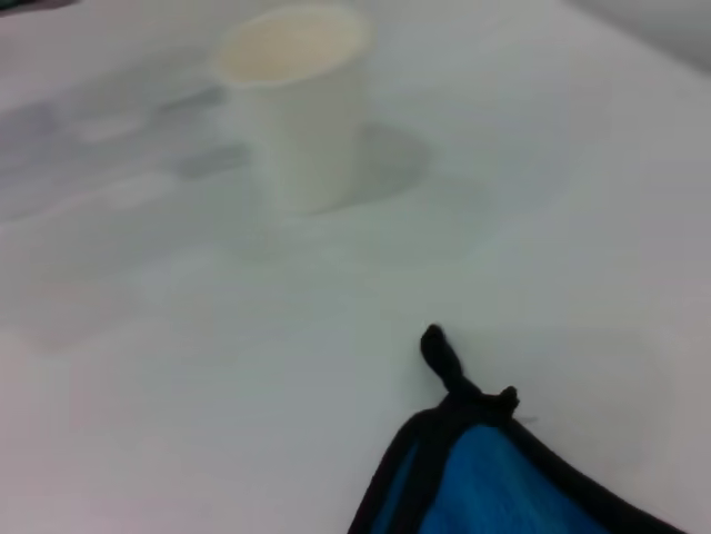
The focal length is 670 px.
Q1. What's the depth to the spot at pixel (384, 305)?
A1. It's roughly 31.2 cm from the lens.

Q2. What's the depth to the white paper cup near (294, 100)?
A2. It's roughly 30.9 cm from the lens.

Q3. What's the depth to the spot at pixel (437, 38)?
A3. It's roughly 47.2 cm from the lens.

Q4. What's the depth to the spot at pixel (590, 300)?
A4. It's roughly 29.7 cm from the lens.

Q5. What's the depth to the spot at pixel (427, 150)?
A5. It's roughly 38.6 cm from the lens.

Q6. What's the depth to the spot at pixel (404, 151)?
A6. It's roughly 38.9 cm from the lens.

